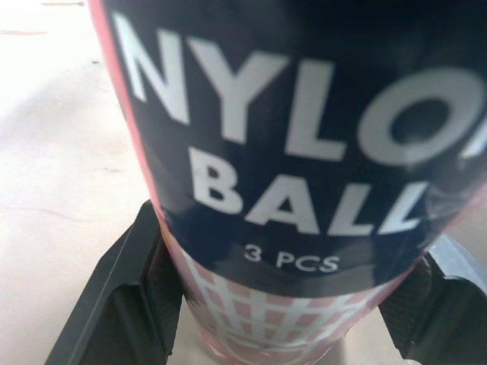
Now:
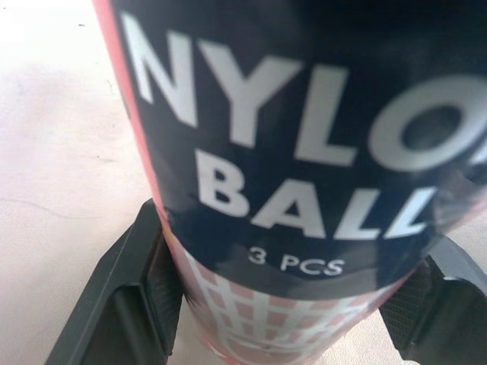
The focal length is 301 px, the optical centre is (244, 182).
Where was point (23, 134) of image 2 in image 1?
[40, 153]
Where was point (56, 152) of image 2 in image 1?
[68, 166]
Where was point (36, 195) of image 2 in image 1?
[49, 204]
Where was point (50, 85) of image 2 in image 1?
[65, 111]
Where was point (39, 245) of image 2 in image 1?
[49, 246]
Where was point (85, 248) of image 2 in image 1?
[93, 247]
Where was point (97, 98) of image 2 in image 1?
[106, 118]
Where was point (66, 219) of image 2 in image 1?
[76, 222]
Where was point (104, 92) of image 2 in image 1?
[113, 113]
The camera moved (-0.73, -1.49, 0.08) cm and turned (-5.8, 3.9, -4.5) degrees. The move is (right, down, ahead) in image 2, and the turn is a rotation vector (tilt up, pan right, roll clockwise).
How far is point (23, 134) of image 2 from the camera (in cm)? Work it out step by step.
In image 1: (40, 153)
Lens distortion: small
Corrected for the turn = (40, 153) rotated by (5.8, -3.9, 4.5) degrees = (9, 102)
Parallax in y = 102 - 134 = -32 px
Pixels from centre = 102 - 182 = -80 px
Depth = (focal length * move down - pixels from centre * move ahead) / parallax = (301 * (-1.49) - (-80) * 0.08) / (-32) = (-448.49 - (-6.4)) / (-32) = -442.09 / (-32) = 13.8 cm
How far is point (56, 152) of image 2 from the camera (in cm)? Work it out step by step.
In image 1: (68, 166)
Lens distortion: small
Corrected for the turn = (68, 166) rotated by (5.8, -3.9, 4.5) degrees = (40, 118)
Parallax in y = 118 - 152 = -34 px
Pixels from centre = 118 - 182 = -64 px
Depth = (focal length * move down - pixels from centre * move ahead) / parallax = (301 * (-1.49) - (-64) * 0.08) / (-34) = (-448.49 - (-5.12)) / (-34) = -443.37 / (-34) = 13.0 cm
